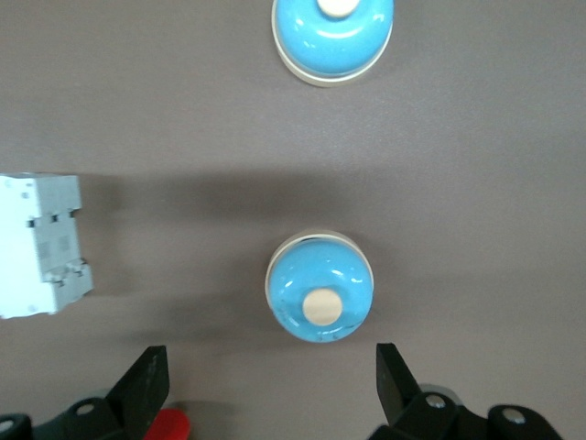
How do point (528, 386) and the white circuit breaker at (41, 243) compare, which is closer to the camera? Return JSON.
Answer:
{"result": "white circuit breaker at (41, 243)"}
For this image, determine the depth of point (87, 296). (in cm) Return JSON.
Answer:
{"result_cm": 22.5}
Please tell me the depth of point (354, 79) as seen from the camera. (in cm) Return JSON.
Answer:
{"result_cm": 19.7}
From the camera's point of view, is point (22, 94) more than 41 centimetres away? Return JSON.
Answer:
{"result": false}
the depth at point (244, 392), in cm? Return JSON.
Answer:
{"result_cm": 23.5}
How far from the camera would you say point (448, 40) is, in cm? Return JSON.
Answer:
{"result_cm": 19.6}
